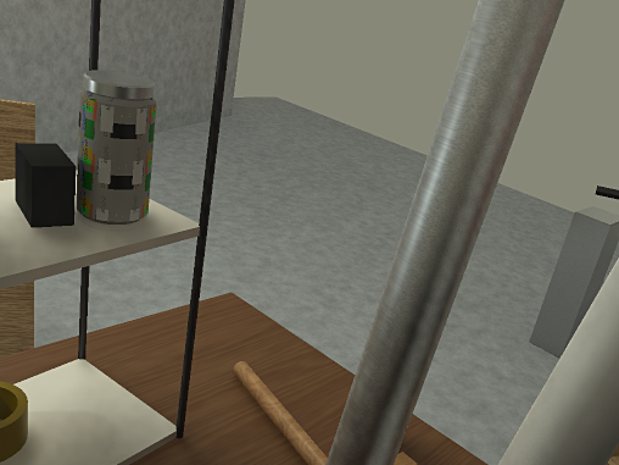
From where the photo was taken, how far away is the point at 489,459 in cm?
207.6

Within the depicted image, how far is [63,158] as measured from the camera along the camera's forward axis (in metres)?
0.682

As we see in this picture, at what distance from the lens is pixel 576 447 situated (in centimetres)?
42.0

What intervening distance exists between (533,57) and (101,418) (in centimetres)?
68.2

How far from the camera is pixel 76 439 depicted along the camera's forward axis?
80.7cm

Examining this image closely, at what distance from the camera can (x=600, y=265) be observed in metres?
2.652

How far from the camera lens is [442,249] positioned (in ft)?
1.636

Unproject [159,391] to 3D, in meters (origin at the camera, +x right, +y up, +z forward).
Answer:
(-0.213, -0.226, 0.938)

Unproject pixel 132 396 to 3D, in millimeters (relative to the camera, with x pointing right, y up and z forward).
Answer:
(-241, -223, 901)

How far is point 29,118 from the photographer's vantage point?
174.9 cm

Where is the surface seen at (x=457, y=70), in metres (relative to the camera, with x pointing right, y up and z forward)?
(0.111, 0.121, 0.487)

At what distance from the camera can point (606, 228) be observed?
2.555 meters

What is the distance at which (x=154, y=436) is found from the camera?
83.4cm
